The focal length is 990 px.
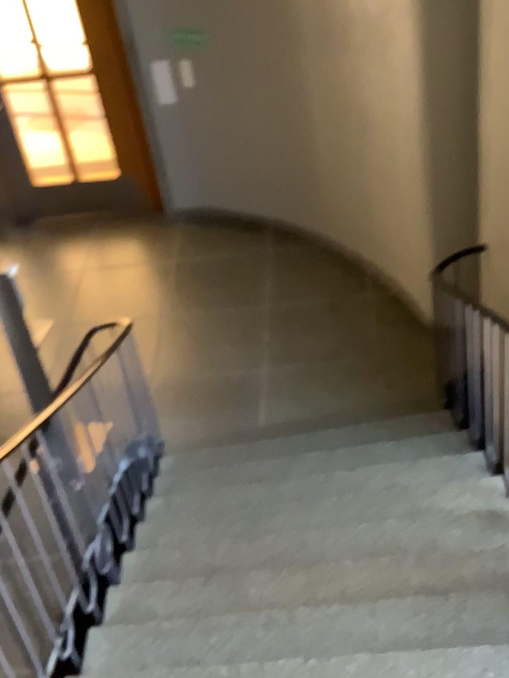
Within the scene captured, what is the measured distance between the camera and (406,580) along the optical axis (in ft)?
11.6

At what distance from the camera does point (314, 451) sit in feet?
16.5

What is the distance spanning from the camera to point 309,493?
4497 mm

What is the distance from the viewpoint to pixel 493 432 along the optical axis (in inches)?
169

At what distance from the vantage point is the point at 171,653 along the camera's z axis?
317cm

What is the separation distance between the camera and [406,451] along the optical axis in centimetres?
487

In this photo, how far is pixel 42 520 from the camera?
319 cm

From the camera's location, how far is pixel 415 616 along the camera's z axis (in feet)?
10.7

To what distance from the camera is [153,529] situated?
4305 millimetres
